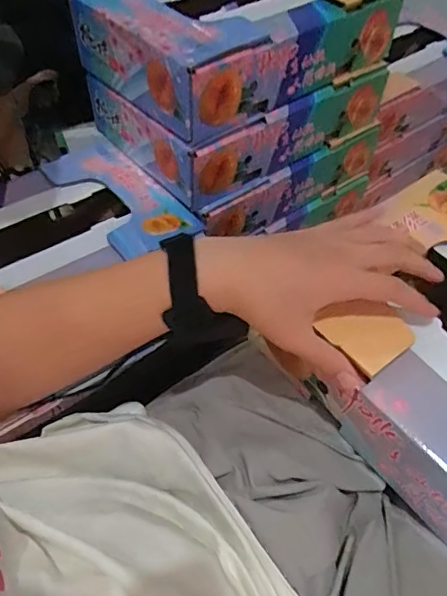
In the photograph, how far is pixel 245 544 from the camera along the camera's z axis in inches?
13.99

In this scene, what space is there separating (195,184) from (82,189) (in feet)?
0.58

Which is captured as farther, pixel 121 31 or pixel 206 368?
pixel 121 31

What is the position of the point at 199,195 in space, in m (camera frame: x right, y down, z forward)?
(-0.034, -0.140, 0.733)

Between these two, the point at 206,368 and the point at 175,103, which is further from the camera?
the point at 175,103

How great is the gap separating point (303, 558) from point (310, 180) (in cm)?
67.0

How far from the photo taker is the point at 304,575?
35.8 cm

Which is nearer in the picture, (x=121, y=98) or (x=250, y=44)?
(x=250, y=44)

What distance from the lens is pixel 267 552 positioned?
0.36 metres

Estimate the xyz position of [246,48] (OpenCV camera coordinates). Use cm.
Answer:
(2.8, -29.6, 64.8)

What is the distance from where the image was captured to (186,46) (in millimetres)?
636

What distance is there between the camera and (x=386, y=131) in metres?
1.05

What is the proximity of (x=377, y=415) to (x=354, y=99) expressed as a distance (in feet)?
2.14

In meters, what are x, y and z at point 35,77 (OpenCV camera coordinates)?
(-0.344, -0.395, 0.979)

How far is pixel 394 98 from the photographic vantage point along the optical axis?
1.01m

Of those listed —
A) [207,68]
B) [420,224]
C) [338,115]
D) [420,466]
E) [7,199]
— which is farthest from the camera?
[338,115]

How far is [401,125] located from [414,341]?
815mm

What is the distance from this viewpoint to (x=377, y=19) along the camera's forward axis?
81.0 centimetres

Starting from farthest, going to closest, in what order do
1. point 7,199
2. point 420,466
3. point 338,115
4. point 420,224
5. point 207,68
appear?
point 338,115 → point 7,199 → point 207,68 → point 420,224 → point 420,466

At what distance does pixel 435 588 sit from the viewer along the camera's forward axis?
0.37m

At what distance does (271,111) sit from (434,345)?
0.46 metres

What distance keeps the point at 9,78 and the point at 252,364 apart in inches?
31.29

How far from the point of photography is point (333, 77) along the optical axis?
0.81 meters
